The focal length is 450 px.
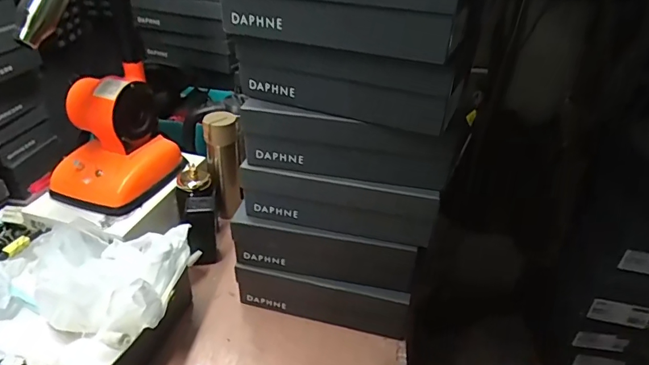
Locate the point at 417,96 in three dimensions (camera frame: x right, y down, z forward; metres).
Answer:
(0.114, -0.106, 0.554)

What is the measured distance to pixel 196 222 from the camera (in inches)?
32.38

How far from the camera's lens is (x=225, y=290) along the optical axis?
84.1cm

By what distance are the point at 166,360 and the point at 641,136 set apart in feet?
3.599

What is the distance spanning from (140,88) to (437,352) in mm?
858

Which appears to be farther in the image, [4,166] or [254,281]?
[4,166]

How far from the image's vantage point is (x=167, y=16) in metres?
1.156

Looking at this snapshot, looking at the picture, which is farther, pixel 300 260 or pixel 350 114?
pixel 300 260

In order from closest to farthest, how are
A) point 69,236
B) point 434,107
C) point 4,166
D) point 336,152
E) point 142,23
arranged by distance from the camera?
point 434,107 < point 336,152 < point 69,236 < point 4,166 < point 142,23

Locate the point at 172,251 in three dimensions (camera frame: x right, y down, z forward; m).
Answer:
(-0.238, 0.107, 0.708)

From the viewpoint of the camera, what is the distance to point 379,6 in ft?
1.632

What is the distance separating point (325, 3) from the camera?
1.695 ft

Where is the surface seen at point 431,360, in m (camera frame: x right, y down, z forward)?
(0.249, 0.413, 1.051)

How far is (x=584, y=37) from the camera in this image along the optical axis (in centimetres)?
86.6

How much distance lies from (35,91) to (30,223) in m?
0.346

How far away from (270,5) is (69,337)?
1.824 ft

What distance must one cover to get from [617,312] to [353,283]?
19.66 inches

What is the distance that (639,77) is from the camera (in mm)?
1005

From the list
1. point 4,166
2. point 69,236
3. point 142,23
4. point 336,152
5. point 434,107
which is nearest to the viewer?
point 434,107

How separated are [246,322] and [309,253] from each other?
17.7 centimetres

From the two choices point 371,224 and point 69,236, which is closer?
point 371,224

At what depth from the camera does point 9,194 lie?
0.973m

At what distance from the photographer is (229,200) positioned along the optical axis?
98.3cm
